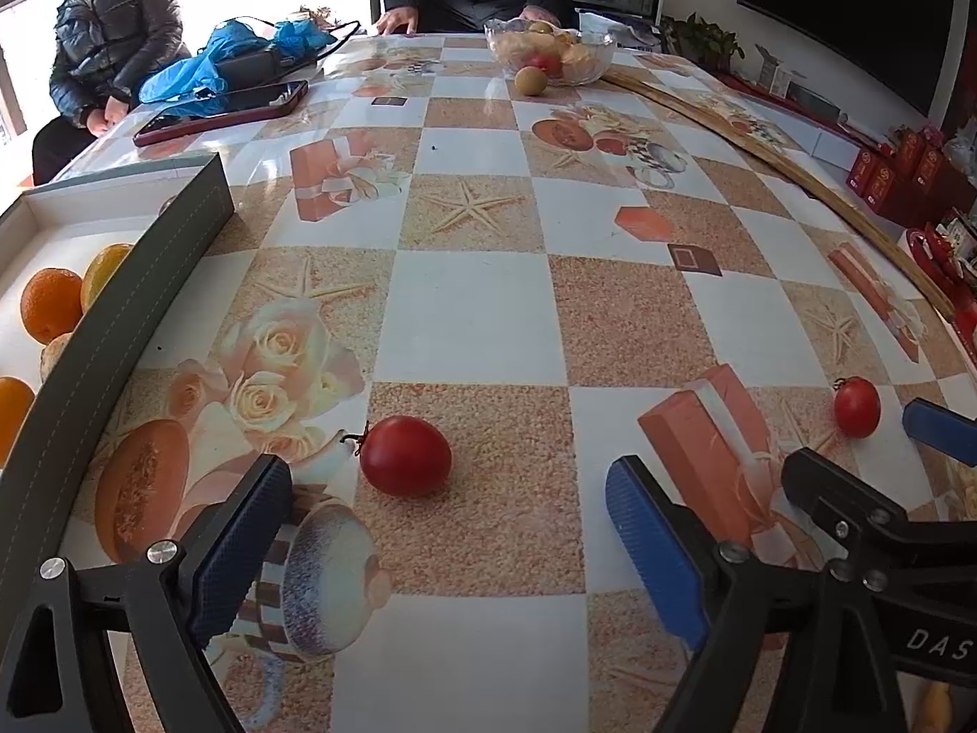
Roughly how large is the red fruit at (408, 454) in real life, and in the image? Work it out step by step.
Actual size ≈ 2.3 cm
Edge pixels: (365, 476), (444, 437)
Apparent size = √((444 − 365)² + (476 − 437)²) = 88 px
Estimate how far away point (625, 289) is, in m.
0.166
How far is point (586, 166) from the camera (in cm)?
23.0
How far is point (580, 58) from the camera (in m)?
0.301
